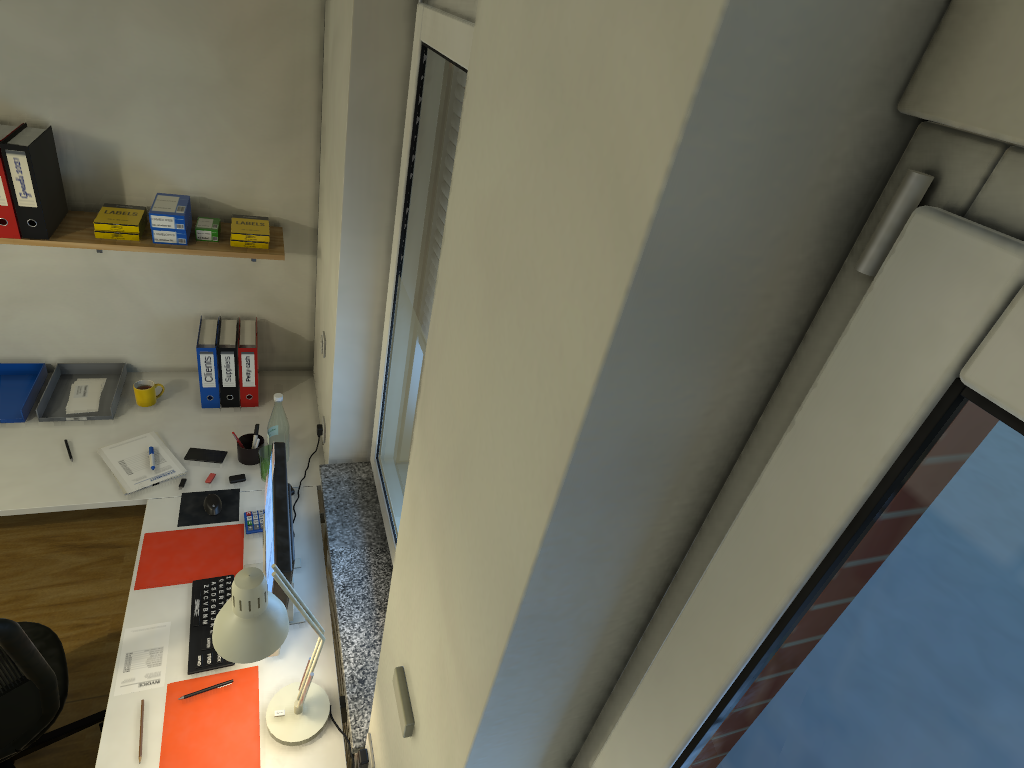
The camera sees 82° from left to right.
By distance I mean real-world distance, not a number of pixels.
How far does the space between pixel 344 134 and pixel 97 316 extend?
1600 mm

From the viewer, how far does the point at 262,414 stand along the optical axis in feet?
8.88

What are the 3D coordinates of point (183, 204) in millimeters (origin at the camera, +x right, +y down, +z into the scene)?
(-1270, -694, 2289)

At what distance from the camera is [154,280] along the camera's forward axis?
2.57 meters

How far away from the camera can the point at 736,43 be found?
329mm

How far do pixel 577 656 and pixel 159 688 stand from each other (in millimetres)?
1537

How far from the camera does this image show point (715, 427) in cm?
52.4

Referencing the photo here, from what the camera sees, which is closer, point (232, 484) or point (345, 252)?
point (345, 252)

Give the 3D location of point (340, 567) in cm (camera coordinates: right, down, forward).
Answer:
(-58.5, 62.6, 201.9)

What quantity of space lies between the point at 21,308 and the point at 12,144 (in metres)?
0.81

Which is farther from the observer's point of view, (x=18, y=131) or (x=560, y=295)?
(x=18, y=131)

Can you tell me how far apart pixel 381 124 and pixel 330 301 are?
28.32 inches

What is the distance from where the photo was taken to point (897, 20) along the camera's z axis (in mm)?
353

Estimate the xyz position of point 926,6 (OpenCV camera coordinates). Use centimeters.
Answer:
(24.8, -22.6, 35.4)

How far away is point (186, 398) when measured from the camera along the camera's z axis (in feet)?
8.82

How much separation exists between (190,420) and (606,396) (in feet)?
8.48

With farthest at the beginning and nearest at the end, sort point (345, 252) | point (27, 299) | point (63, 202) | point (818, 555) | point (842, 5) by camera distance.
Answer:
point (27, 299) → point (63, 202) → point (345, 252) → point (818, 555) → point (842, 5)

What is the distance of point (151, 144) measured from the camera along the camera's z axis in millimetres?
2278

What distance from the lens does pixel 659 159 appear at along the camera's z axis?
367mm

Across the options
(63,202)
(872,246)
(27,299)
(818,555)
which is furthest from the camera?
(27,299)

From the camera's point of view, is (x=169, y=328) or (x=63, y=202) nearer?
(x=63, y=202)

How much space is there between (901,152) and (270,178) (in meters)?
2.54

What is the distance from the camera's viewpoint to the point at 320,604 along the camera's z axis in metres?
1.98
